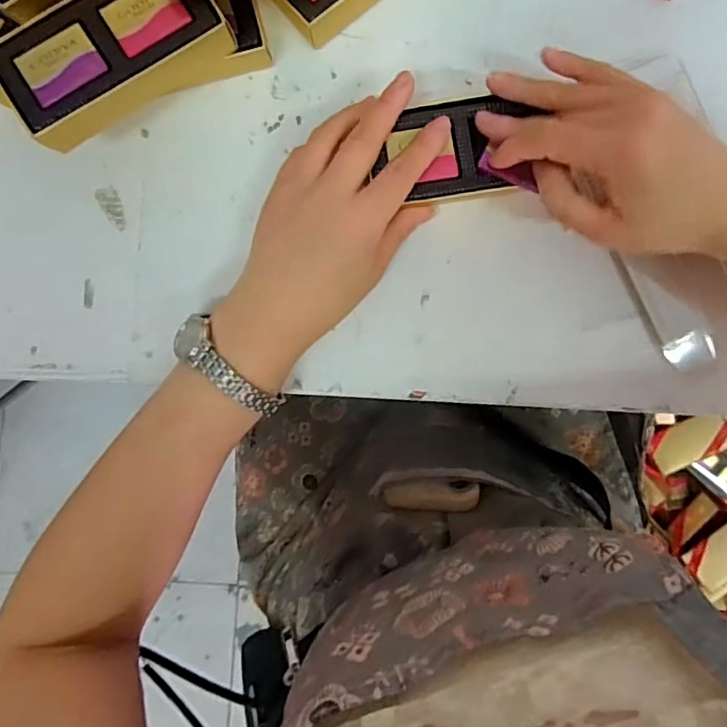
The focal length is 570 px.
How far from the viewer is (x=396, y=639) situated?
29.6cm

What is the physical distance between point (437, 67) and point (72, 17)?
8.08 inches

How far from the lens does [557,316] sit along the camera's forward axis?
344mm

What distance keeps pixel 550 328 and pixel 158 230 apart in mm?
247

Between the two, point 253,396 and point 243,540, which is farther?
point 243,540

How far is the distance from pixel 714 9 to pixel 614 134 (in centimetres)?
17.1

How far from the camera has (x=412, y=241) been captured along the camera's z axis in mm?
335

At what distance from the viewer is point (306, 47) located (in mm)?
324

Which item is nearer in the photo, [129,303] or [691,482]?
[129,303]

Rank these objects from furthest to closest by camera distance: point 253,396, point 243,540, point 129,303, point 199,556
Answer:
point 199,556 → point 243,540 → point 129,303 → point 253,396

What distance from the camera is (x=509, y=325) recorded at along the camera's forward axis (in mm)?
347

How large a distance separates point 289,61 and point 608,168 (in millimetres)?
205

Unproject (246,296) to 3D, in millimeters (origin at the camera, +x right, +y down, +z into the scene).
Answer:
(-63, -40, 310)

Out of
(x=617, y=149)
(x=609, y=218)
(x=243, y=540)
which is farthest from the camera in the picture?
(x=243, y=540)

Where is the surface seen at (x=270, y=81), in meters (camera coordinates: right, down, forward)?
(-0.058, -0.177, 0.328)

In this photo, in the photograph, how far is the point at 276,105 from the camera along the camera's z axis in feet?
1.081

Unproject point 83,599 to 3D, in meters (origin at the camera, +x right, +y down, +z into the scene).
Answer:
(-0.137, 0.110, 0.315)

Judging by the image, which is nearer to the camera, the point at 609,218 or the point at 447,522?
the point at 609,218

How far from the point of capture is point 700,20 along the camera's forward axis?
311 millimetres

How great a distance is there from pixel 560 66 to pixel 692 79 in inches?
4.40

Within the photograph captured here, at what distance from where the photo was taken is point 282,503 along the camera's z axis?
1.835 feet

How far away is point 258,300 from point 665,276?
240mm

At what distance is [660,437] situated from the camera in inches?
35.29
